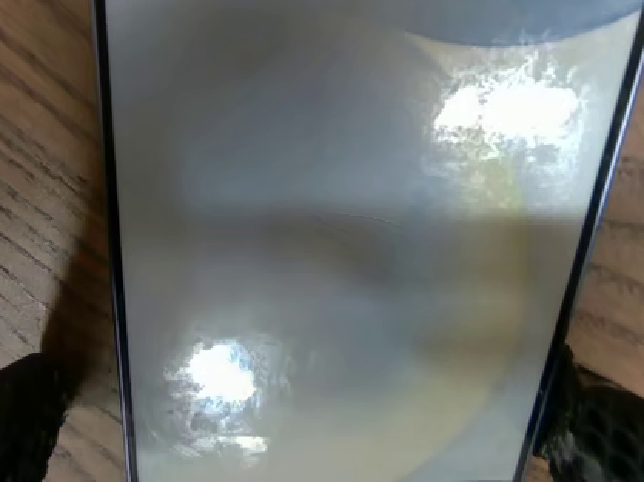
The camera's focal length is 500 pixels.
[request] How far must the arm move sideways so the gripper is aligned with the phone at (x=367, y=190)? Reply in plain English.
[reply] To line the gripper up with the phone at (x=367, y=190), it needs to move 1.1 centimeters to the right.
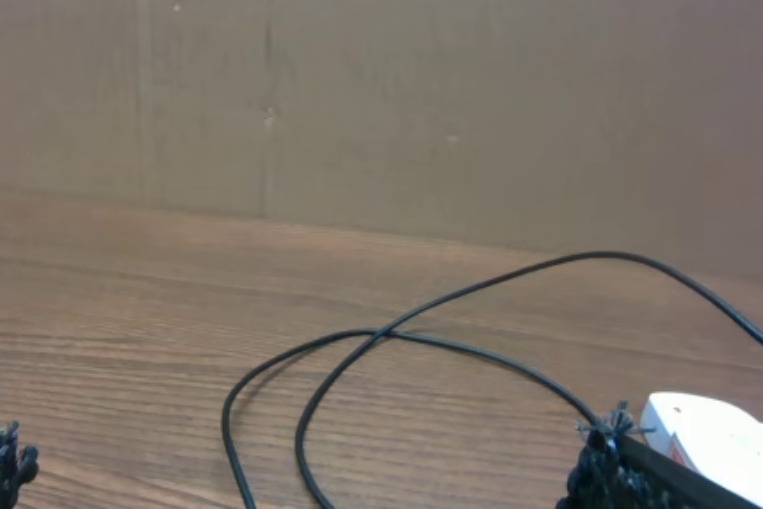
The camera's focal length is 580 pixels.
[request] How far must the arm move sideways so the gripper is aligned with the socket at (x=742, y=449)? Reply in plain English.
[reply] To line the gripper up with the socket at (x=742, y=449), it needs to move 21.5 centimeters to the right.
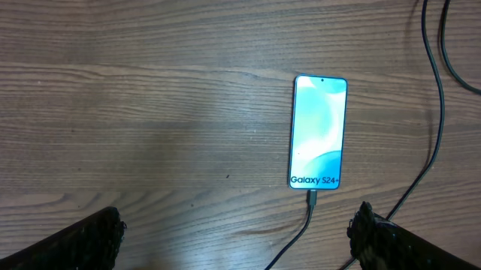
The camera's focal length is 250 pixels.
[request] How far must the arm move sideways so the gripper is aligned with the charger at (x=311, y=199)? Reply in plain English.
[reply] To line the gripper up with the charger at (x=311, y=199), it needs to move 10.0 centimeters to the right.
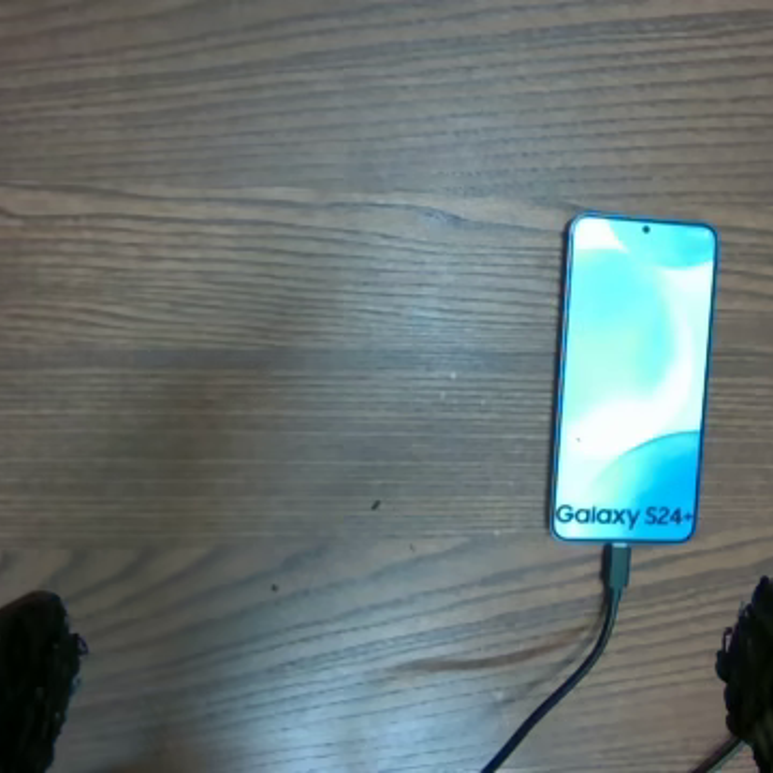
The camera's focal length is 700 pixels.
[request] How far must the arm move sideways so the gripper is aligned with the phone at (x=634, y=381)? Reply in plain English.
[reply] To line the gripper up with the phone at (x=634, y=381), it needs to move 10.7 centimeters to the right.
